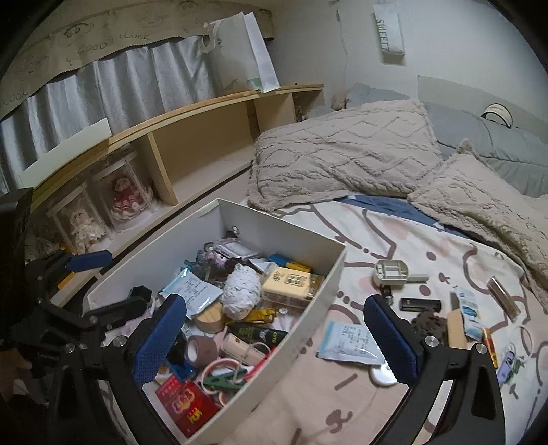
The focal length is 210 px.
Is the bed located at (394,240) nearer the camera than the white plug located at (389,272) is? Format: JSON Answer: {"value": false}
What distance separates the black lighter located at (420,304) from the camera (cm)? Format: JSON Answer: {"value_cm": 27.1}
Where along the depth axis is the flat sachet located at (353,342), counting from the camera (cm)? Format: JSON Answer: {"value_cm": 24.8}
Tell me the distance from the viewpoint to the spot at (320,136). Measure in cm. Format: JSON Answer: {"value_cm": 59.1}
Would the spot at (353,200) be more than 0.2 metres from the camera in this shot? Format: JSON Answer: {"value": true}
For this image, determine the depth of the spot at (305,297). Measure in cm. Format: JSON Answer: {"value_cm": 24.6}
